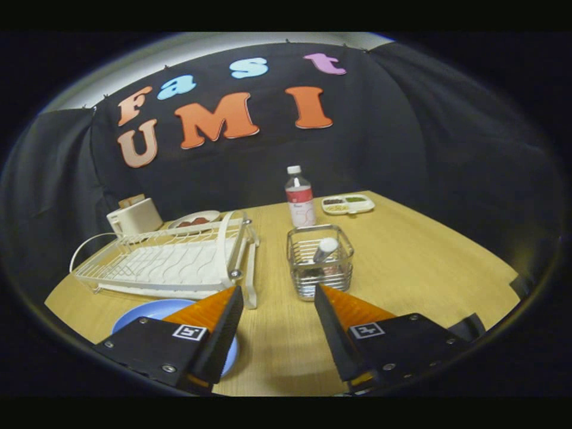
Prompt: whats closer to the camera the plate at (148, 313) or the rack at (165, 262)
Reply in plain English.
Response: The plate sits closer.

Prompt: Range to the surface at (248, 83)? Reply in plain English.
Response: Somewhere near 57.6 cm.

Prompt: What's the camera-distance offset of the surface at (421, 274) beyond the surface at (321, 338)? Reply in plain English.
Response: The surface at (421, 274) is farther by 6.8 cm.

